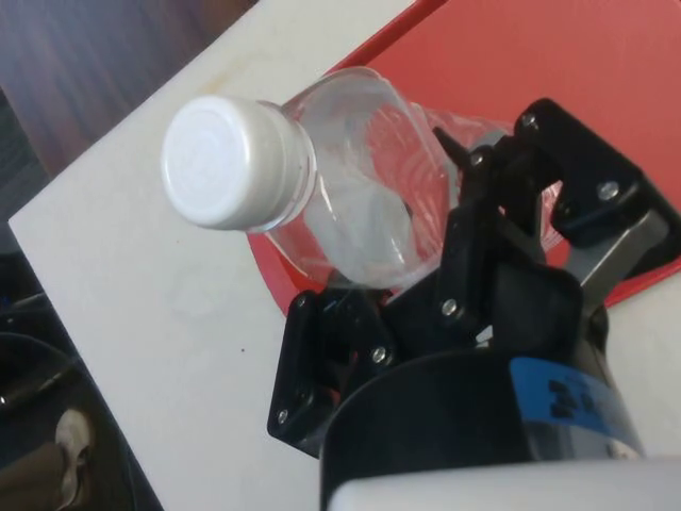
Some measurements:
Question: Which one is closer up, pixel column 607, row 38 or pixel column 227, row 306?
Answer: pixel column 607, row 38

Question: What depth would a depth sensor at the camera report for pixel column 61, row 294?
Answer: around 64.8 cm

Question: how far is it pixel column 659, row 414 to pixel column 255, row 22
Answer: around 43.4 cm

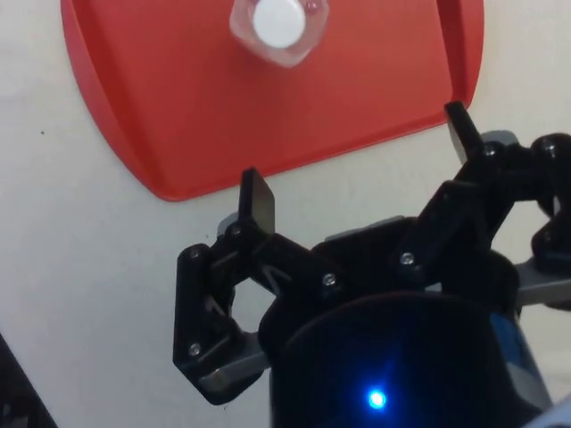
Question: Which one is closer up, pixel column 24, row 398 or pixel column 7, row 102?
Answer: pixel column 7, row 102

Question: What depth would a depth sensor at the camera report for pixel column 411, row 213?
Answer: around 61.7 cm

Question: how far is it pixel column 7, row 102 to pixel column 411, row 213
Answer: around 45.0 cm

